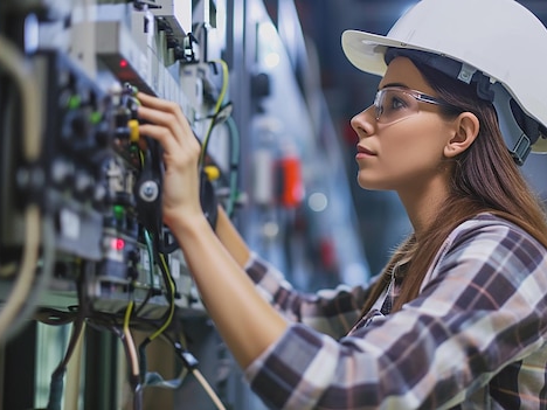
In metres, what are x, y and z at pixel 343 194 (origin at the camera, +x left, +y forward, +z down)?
(-0.61, 6.95, -0.09)

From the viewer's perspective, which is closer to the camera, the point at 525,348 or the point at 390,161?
the point at 525,348

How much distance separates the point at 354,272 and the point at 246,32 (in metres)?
6.52

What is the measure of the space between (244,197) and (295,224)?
88.8 inches

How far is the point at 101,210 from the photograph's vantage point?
936 millimetres

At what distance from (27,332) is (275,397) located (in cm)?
69

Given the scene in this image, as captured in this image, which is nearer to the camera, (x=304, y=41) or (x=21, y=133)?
(x=21, y=133)

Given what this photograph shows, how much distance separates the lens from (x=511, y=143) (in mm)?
1500

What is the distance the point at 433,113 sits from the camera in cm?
138

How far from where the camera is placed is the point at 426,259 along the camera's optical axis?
125 centimetres

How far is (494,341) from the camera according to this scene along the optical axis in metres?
1.00

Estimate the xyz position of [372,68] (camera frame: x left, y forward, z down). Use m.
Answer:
(-0.23, 1.83, -0.32)

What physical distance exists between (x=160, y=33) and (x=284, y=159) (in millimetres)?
2365

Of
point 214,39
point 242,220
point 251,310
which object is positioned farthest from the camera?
point 242,220

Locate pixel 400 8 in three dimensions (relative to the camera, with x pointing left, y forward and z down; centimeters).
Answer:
(-102, 637, -159)

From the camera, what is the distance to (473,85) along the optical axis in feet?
4.66

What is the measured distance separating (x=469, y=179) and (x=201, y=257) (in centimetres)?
56

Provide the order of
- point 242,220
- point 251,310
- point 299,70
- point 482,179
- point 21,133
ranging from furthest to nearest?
point 299,70, point 242,220, point 482,179, point 251,310, point 21,133

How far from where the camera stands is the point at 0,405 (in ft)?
4.78

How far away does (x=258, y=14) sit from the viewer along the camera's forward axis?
2301 millimetres

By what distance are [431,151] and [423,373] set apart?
21.0 inches

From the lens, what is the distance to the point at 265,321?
0.96 meters
